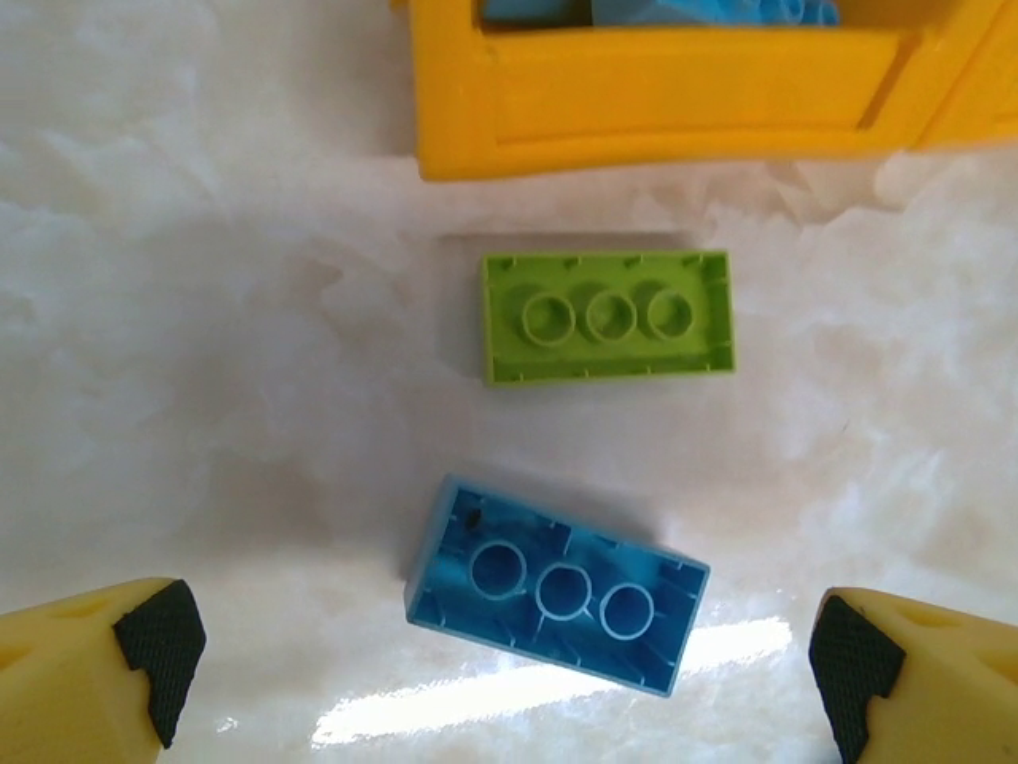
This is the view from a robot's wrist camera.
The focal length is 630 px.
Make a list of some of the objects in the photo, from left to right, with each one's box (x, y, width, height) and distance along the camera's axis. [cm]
1. blue toy brick: [404, 476, 305, 221]; 14.2 cm
2. orange plastic bin: [407, 0, 611, 180]; 13.3 cm
3. green toy brick: [482, 251, 253, 134]; 15.4 cm

